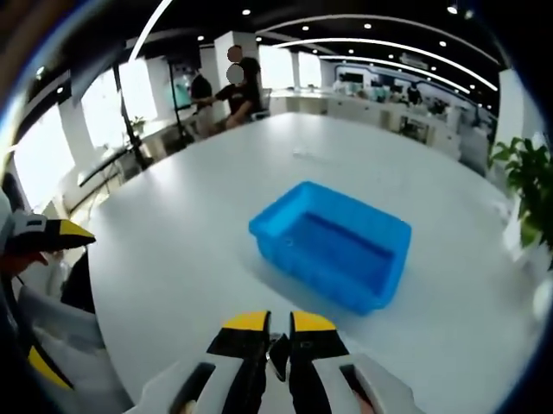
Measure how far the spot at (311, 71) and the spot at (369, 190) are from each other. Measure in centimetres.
approximately 568.2 centimetres
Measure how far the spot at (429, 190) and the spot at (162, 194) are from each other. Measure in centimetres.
approximately 66.4 centimetres
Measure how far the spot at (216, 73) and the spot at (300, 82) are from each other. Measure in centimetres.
approximately 254.5 centimetres
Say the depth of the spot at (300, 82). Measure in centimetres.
approximately 405.7 centimetres
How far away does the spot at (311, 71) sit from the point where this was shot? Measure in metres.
approximately 3.948 metres
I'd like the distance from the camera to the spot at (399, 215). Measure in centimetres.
approximately 28.1 centimetres
